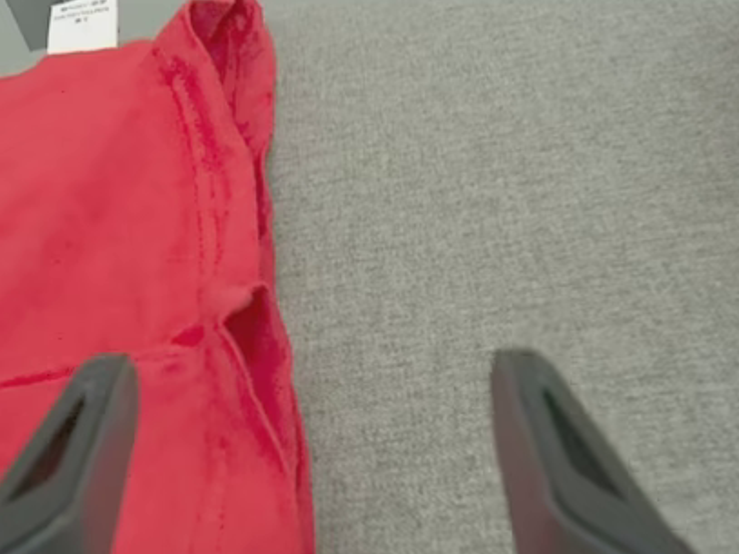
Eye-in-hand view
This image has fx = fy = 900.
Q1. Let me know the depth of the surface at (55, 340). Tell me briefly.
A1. Looks like 19.3 cm.

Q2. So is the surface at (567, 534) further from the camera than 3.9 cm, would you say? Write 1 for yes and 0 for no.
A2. 1

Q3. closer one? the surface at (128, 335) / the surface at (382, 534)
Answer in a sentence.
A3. The surface at (382, 534) is closer to the camera.

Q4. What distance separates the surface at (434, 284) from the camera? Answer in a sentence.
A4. The surface at (434, 284) sits about 19.7 cm away.

